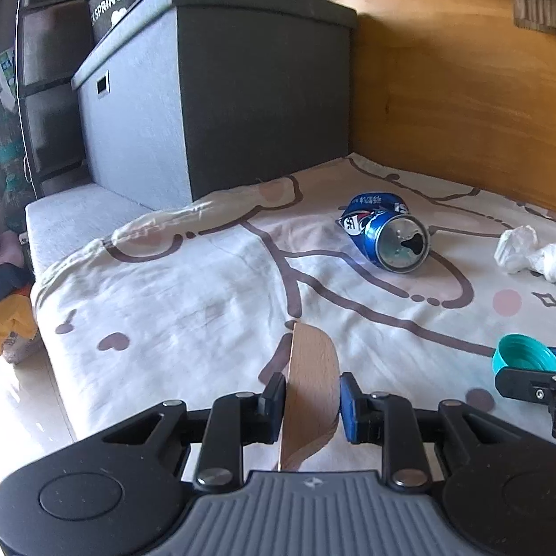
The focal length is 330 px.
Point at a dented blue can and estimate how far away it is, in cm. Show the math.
Position in the image: (378, 221)
Edge pixels: (361, 252), (409, 213)
Size in the image = √((409 - 361)² + (252 - 213)²) = 62 px
True size ≈ 5.8 cm
Depth = focal length · true size / size in the image = 330 · 5.8 / 62 = 30.9 cm
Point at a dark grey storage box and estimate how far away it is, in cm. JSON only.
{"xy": [216, 84], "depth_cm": 34.4}
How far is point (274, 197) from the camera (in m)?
0.459
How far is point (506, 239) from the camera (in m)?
0.280
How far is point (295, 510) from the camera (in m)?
0.052
